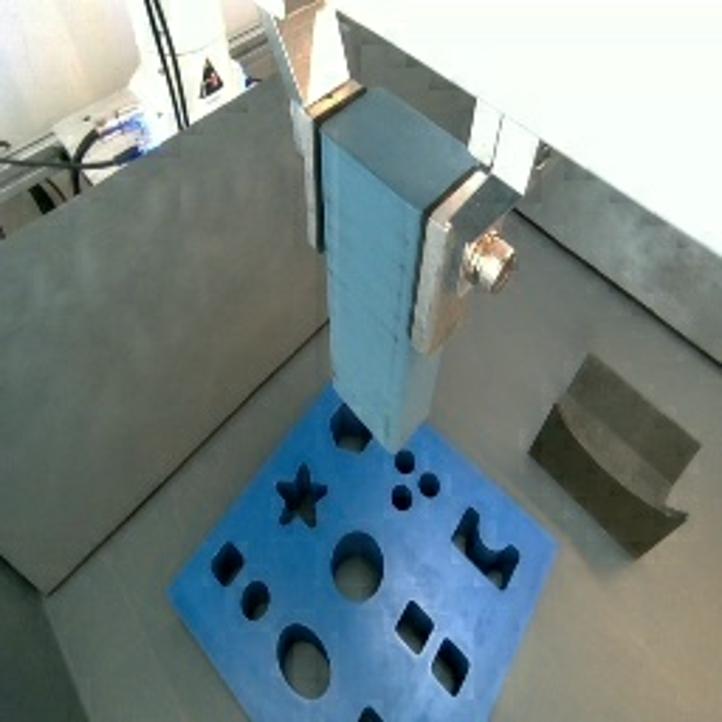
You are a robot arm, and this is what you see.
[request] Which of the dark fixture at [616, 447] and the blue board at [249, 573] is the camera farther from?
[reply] The dark fixture.
